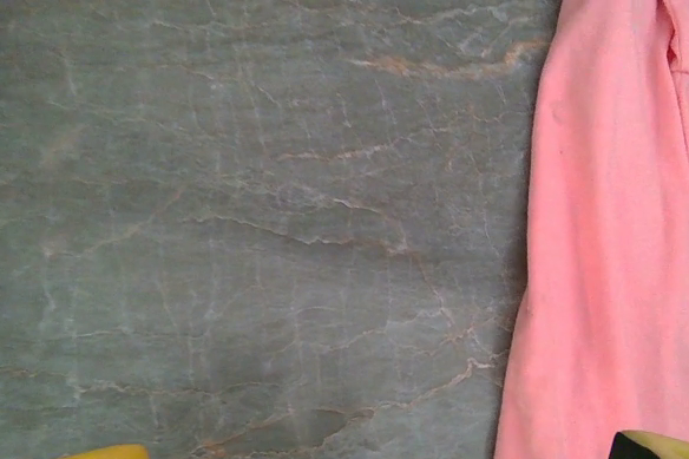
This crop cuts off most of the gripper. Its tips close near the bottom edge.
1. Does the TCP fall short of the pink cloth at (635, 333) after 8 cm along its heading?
yes
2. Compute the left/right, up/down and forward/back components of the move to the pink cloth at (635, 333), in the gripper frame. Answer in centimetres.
right by 13.9 cm, down by 6.1 cm and forward by 14.6 cm
